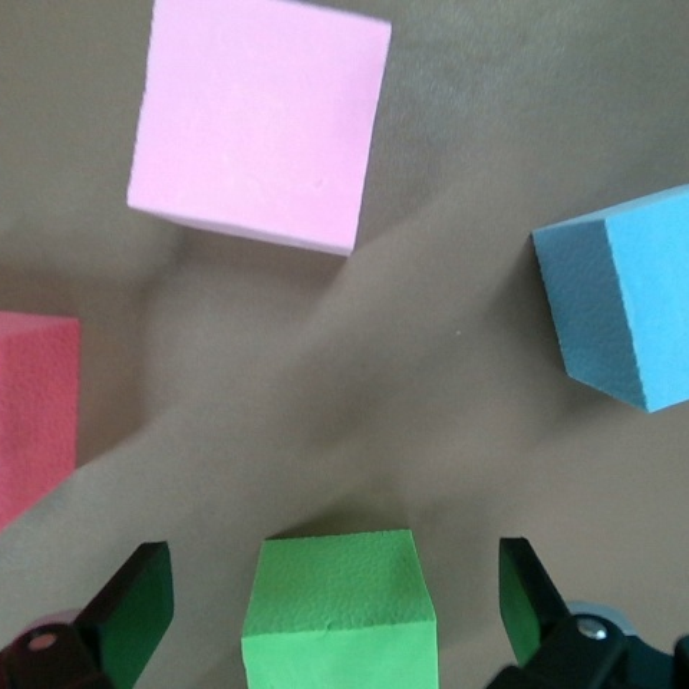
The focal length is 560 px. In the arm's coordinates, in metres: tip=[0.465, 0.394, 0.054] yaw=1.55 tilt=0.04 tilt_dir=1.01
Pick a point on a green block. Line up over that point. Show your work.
Green block: at (338, 610)
Going straight down, the gripper lands at: (338, 477)
Gap right in the picture ~ 0.000 m
Gap up in the picture ~ -0.025 m
Picture right, in the arm's axes = (cos(yaw), sin(yaw)) = (cos(1.55), sin(1.55)) = (0.021, 1.000)
Picture up, in the arm's axes = (-sin(yaw), cos(yaw)) = (-1.000, 0.021)
Move = gap right * picture right + gap up * picture up = 0.000 * (0.021, 1.000) + (-0.025) * (-1.000, 0.021) = (0.025, -0.001) m
Target = tip + move = (0.465, 0.394) + (0.025, -0.001) = (0.490, 0.393) m
Distance to move = sqrt(0.025**2 + (-0.001)**2) = 0.025 m
Lined up before moving (within 0.02 m)? 0.025 >= 0.02, so no
